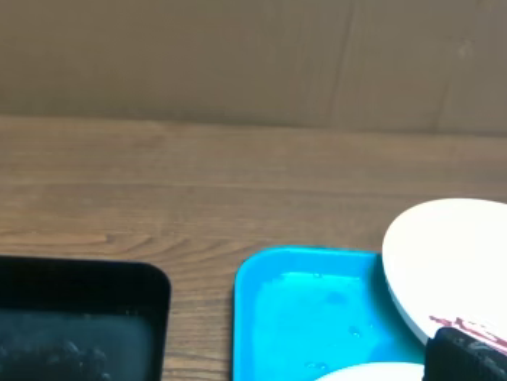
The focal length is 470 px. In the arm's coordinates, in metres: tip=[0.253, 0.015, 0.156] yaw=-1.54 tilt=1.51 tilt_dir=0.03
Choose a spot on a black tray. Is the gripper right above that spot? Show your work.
Black tray: pixel (47, 313)
Going straight down, the gripper lands: below the image
Gap right in the image ≈ -0.095 m
Gap up in the image ≈ 0.167 m
Image right, in the arm's axes = (cos(yaw), sin(yaw)) = (cos(-1.54), sin(-1.54)) = (0.031, -1.000)
Image up, in the arm's axes = (-sin(yaw), cos(yaw)) = (1.000, 0.031)
Move = gap right × image right + gap up × image up = -0.095 × (0.031, -1.000) + 0.167 × (1.000, 0.031) = (0.164, 0.100) m
Goal = tip + move = (0.253, 0.015) + (0.164, 0.100) = (0.417, 0.115) m
Length of the move = √(0.164² + 0.100²) = 0.192 m
Lined up (within 0.02 m)? 0.192 ≥ 0.02, so no
